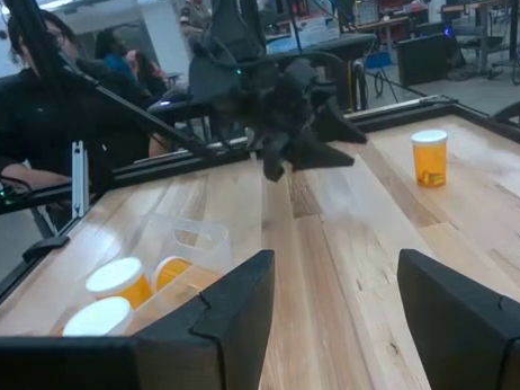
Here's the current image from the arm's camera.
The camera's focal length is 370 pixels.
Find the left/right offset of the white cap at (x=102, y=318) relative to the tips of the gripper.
15 cm to the left
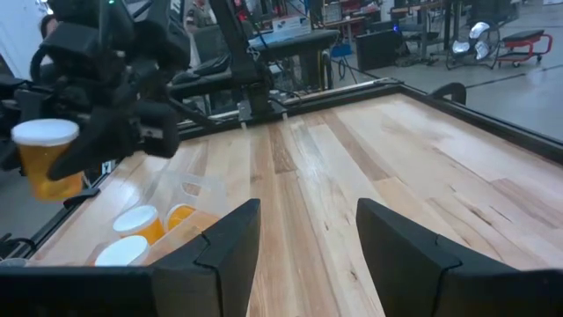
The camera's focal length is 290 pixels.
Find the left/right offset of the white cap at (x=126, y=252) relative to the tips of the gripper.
15 cm to the left
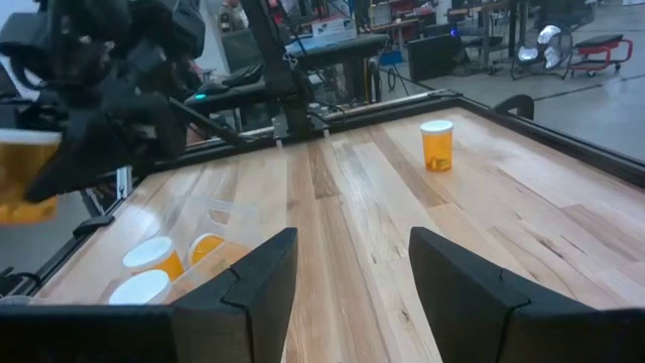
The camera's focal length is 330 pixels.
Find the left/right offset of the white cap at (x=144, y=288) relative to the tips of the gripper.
15 cm to the left
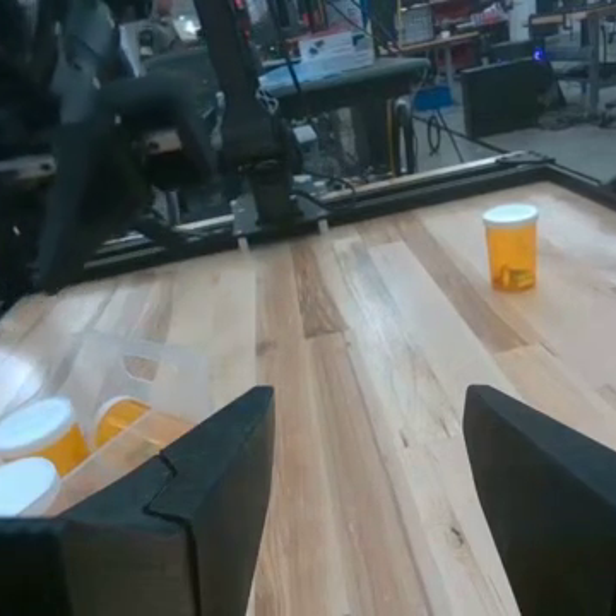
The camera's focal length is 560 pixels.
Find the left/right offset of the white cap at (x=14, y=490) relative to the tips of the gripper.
15 cm to the left
